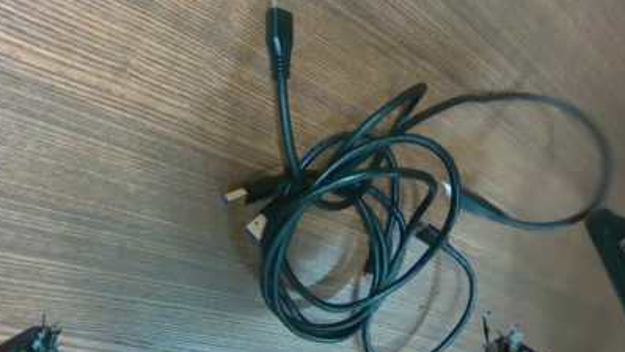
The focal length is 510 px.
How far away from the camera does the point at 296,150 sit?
0.316 m

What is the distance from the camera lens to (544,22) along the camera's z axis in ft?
1.393

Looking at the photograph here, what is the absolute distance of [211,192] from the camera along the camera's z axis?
28.9 centimetres

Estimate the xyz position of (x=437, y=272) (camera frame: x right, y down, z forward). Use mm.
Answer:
(103, 80, 429)

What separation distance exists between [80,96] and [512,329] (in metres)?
0.466

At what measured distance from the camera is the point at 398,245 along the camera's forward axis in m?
0.382

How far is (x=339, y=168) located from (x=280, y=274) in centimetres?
7.3

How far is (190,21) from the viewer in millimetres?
258

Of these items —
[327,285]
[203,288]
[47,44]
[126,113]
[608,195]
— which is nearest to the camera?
[47,44]

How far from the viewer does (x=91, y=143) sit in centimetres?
24.4

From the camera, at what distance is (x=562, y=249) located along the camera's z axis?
53.9 cm

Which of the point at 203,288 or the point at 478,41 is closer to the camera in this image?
the point at 203,288

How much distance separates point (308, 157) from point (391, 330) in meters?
0.179

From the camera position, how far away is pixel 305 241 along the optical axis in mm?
339

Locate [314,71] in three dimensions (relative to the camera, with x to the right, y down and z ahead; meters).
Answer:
(0.001, -0.063, 0.309)

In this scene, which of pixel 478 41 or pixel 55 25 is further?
pixel 478 41

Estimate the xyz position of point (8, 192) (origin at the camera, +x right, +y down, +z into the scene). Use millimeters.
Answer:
(-142, 8, 228)

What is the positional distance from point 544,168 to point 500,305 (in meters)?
0.136

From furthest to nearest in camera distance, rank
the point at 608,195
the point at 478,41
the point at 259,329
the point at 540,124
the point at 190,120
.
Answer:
the point at 608,195 → the point at 540,124 → the point at 478,41 → the point at 259,329 → the point at 190,120

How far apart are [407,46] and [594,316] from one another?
46.3 cm

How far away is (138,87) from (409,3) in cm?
18.7

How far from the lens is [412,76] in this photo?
1.170ft

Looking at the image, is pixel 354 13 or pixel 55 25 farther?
pixel 354 13
